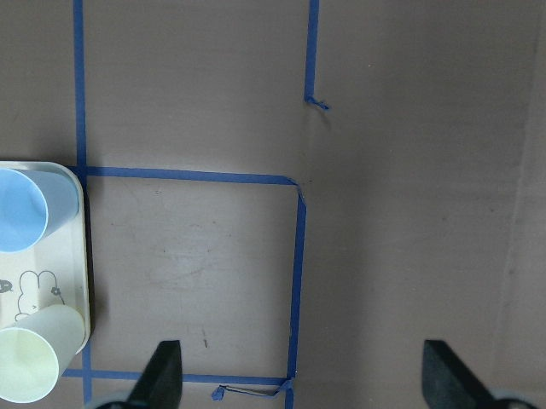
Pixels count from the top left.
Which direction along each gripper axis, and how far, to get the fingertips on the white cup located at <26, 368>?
Left: 27.9 centimetres / down: 14.4 centimetres / forward: 24.1 centimetres
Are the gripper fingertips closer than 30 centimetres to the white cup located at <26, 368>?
No
